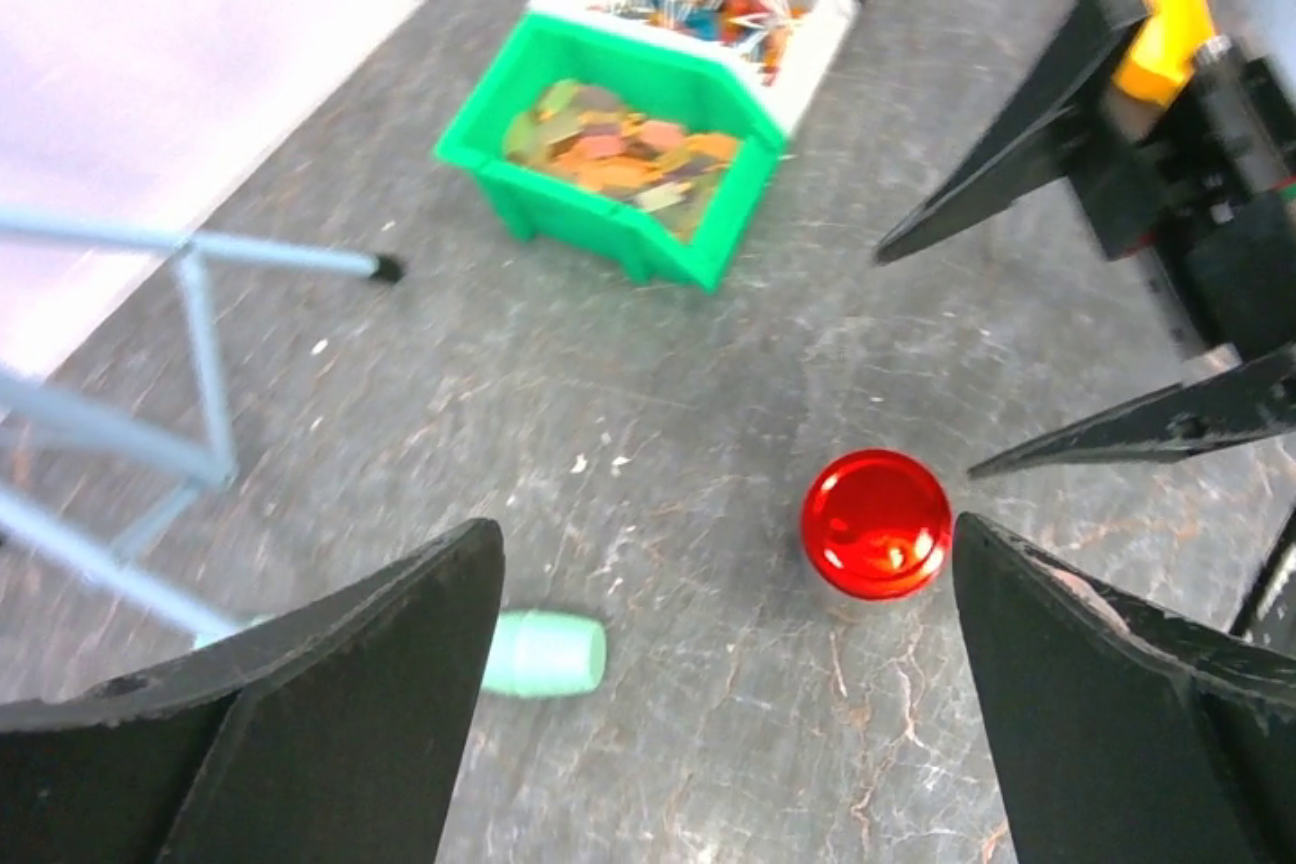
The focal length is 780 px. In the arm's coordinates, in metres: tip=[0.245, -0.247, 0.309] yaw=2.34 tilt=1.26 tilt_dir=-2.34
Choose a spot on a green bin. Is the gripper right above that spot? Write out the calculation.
Green bin: at (672, 85)
Going straight down, the gripper lands at: (792, 665)
Gap right in the image: about -0.060 m
Gap up in the image: about 0.345 m
Image right, in the arm's axes = (cos(yaw), sin(yaw)) = (cos(2.34), sin(2.34)) = (-0.696, 0.718)
Image up, in the arm's axes = (-sin(yaw), cos(yaw)) = (-0.718, -0.696)
Move = gap right * image right + gap up * image up = -0.060 * (-0.696, 0.718) + 0.345 * (-0.718, -0.696) = (-0.206, -0.283) m
Target = tip + move = (0.245, -0.247) + (-0.206, -0.283) = (0.039, -0.530) m
Distance to move = sqrt((-0.206)^2 + (-0.283)^2) = 0.350 m
Lined up (within 0.02 m)? 0.350 >= 0.02, so no
